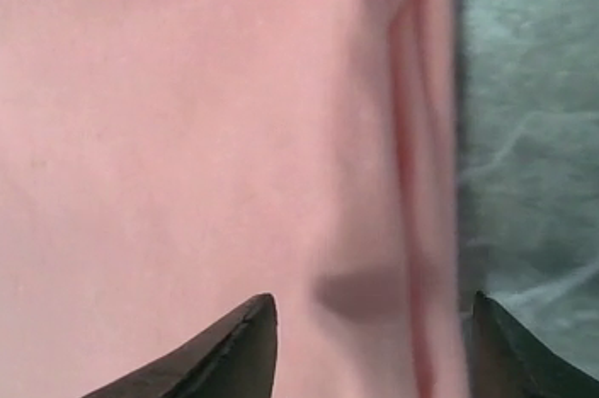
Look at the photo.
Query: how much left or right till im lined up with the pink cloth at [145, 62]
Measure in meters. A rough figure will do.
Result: left: 0.06 m
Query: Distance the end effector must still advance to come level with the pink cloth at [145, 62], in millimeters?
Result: 66 mm
